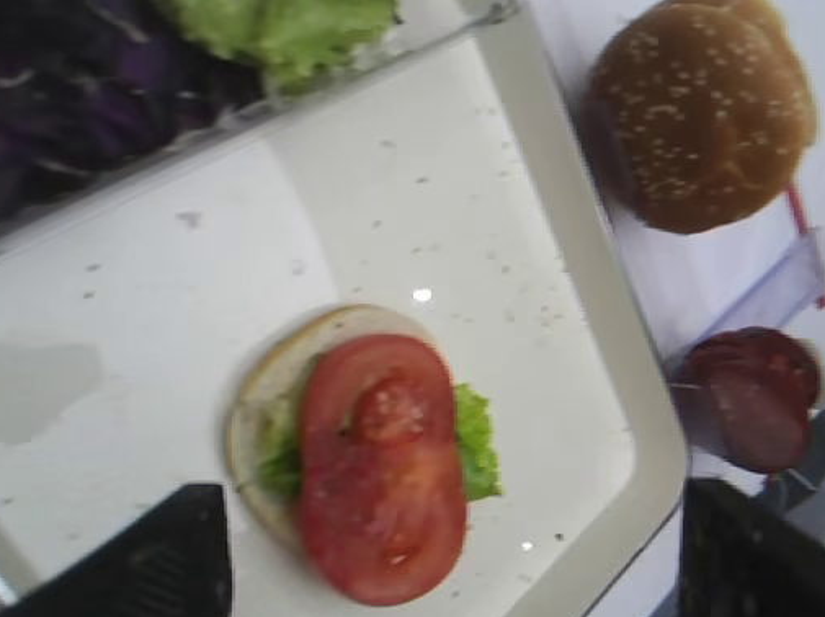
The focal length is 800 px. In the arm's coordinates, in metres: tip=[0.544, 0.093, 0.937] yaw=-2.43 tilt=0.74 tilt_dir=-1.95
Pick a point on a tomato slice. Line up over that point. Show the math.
Tomato slice: at (381, 500)
Spot straight below the gripper: (129, 426)
Offset right in the image ≈ 0.067 m
Offset up in the image ≈ -0.028 m
Image right, in the arm's axes = (cos(yaw), sin(yaw)) = (cos(-2.43), sin(-2.43)) = (-0.757, -0.653)
Image up, in the arm's axes = (-sin(yaw), cos(yaw)) = (0.653, -0.757)
Move = offset right · image right + offset up · image up = 0.067 · (-0.757, -0.653) + (-0.028) · (0.653, -0.757) = (-0.069, -0.023) m
New position = tip + move = (0.544, 0.093) + (-0.069, -0.023) = (0.475, 0.070) m
Distance to move = √((-0.069)² + (-0.023)²) = 0.073 m
Lined up before the move (within 0.02 m)? 0.073 ≥ 0.02, so no
